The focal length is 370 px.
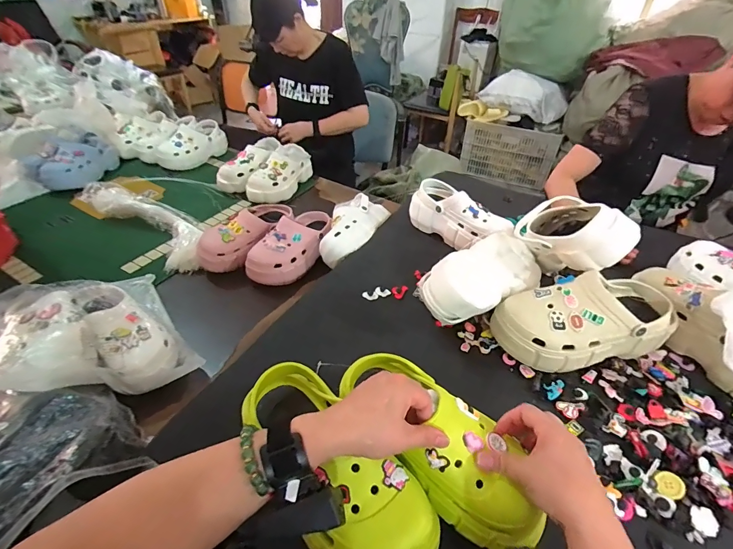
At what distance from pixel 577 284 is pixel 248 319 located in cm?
67.8

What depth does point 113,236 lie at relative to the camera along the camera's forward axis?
1.007 meters

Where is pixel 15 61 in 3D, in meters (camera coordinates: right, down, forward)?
(-1.354, -0.823, 1.440)

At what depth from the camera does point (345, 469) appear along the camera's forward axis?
0.372m

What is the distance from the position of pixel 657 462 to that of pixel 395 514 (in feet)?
1.132

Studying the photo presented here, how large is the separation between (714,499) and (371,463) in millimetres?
412

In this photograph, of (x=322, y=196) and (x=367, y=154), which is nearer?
(x=322, y=196)

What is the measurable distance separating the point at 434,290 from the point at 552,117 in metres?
2.358

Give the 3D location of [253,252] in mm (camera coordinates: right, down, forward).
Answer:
(-256, -50, 846)

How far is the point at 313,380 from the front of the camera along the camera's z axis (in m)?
0.467

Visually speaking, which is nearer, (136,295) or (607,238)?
(607,238)

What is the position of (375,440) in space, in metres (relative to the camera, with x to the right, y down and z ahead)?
(0.008, 0.146, 0.327)

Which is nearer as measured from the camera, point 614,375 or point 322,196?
point 614,375

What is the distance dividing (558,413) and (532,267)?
255 mm

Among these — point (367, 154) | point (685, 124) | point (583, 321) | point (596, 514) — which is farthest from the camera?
point (367, 154)

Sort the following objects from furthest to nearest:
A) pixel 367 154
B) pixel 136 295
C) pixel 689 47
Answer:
pixel 689 47, pixel 367 154, pixel 136 295

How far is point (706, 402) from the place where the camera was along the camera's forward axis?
535mm

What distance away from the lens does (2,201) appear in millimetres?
1000

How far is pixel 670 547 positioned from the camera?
1.331 ft

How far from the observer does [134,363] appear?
0.598 m

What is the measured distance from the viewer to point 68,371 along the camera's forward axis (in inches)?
21.29

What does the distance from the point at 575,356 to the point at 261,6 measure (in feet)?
4.345

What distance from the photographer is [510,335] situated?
0.562 meters
